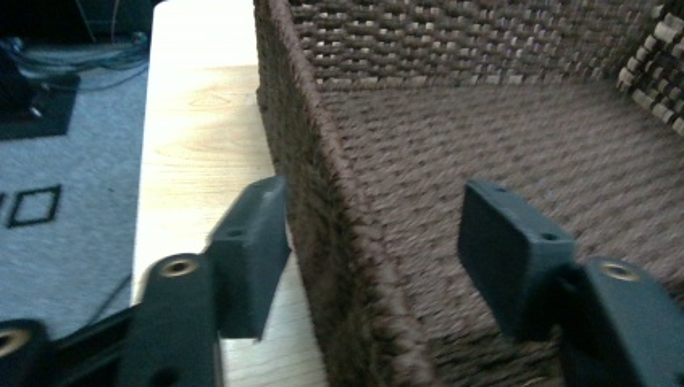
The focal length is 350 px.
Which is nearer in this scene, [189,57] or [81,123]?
[189,57]

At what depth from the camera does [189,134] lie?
0.849 feet

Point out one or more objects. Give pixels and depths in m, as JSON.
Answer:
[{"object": "basket wall", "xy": [323, 162], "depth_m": 0.112}]

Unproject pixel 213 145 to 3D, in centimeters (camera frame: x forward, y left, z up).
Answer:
(25.5, 9.3, 3.5)

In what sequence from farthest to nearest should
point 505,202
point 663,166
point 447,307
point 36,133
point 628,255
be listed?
1. point 36,133
2. point 663,166
3. point 628,255
4. point 447,307
5. point 505,202

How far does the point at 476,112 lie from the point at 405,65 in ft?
0.25

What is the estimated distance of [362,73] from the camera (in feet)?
0.98

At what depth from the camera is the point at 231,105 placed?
285mm

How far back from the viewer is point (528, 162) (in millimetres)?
278

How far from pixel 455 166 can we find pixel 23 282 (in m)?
0.97

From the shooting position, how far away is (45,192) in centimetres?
92.0

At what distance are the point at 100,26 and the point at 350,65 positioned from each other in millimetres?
1374

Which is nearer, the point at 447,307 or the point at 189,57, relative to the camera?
the point at 447,307

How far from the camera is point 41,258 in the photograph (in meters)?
0.81

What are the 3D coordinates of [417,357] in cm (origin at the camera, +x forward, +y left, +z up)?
(7.3, -1.6, -3.4)

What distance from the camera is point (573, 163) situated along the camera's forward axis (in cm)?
28.3

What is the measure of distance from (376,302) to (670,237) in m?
0.28

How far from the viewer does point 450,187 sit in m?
0.25
